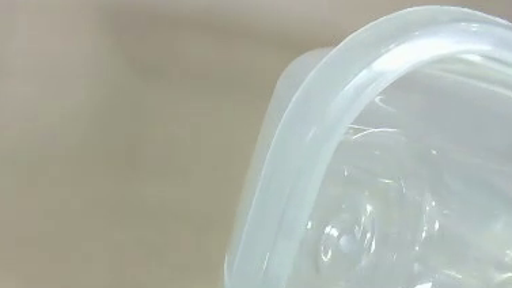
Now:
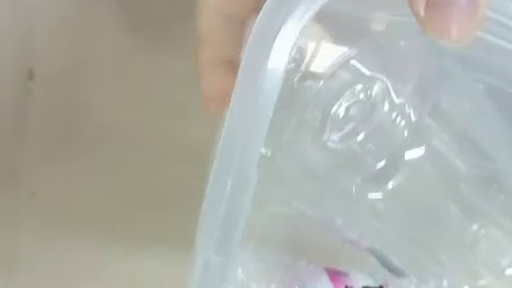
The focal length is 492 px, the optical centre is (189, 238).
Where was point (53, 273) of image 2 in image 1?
[45, 80]
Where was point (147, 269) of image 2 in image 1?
[156, 78]
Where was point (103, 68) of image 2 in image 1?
out of view
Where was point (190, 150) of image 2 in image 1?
out of view
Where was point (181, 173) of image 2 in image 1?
out of view
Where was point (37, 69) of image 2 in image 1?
out of view
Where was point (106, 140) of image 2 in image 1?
out of view
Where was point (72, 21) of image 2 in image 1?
out of view
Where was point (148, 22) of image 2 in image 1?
out of view
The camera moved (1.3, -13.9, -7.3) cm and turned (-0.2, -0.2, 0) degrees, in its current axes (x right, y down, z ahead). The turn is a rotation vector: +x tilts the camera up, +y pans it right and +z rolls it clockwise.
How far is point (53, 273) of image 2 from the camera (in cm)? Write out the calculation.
In image 1: (45, 80)
Lens distortion: too large to triangulate
Depth by eye ≈ 39.3 cm
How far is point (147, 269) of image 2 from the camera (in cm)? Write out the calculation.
In image 1: (156, 78)
Lens distortion: too large to triangulate
Depth by eye ≈ 40.6 cm
